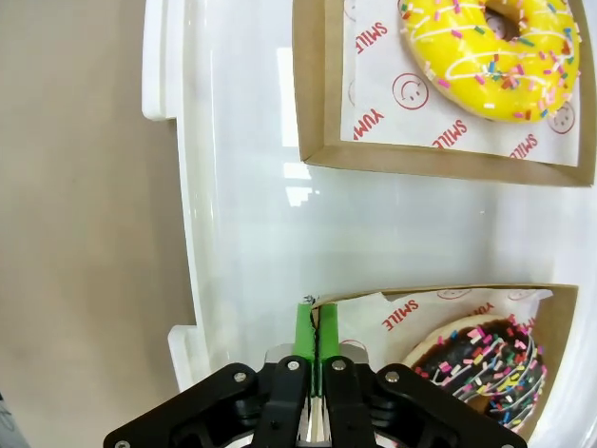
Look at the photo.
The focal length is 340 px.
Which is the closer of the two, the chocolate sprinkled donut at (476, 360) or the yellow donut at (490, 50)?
yellow donut
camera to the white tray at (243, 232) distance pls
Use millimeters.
164
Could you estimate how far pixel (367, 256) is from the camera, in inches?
6.5
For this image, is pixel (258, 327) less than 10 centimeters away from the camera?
No
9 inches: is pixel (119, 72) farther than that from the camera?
No
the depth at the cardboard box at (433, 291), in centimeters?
16.1
